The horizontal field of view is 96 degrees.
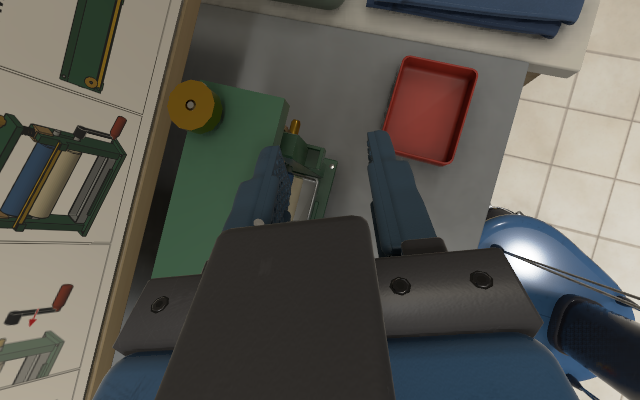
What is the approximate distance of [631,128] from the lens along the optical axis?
1.098 metres

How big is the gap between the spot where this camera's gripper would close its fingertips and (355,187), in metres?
0.274

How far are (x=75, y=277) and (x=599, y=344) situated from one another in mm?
1047

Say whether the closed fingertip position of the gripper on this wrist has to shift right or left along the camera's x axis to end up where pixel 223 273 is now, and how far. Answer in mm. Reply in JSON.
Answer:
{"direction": "left", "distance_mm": 20}

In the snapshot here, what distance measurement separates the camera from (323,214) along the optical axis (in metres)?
0.423

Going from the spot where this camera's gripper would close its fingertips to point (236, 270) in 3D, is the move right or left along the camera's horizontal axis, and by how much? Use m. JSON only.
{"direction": "left", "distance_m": 0.018}

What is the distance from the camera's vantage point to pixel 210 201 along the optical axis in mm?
185

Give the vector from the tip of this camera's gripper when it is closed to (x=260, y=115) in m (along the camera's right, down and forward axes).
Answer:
(-0.041, -0.032, 0.024)

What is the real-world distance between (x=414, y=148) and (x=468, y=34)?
7.48 inches

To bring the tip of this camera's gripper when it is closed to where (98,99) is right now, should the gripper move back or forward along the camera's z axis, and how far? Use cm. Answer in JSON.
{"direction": "forward", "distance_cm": 4.0}

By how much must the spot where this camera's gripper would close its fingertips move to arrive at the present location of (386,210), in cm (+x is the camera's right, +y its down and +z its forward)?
(2.0, 2.5, -5.6)

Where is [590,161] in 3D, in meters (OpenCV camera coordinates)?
(1.044, -0.149, 1.116)

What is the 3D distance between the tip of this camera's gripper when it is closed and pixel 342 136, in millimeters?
284

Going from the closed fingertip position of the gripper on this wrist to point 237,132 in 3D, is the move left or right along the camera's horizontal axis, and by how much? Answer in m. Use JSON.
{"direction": "left", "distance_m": 0.056}

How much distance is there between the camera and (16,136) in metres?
0.172

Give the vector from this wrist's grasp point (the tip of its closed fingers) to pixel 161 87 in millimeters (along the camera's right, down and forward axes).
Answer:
(-129, -68, 72)

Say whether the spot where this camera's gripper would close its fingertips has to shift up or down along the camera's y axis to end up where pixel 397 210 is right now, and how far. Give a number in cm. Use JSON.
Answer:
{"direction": "down", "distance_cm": 2.5}

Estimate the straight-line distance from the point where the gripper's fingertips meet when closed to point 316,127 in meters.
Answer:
0.292

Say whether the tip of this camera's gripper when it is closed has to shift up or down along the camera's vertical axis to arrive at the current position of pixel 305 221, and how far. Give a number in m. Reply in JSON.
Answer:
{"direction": "down", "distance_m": 0.026}

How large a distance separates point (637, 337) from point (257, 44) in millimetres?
986
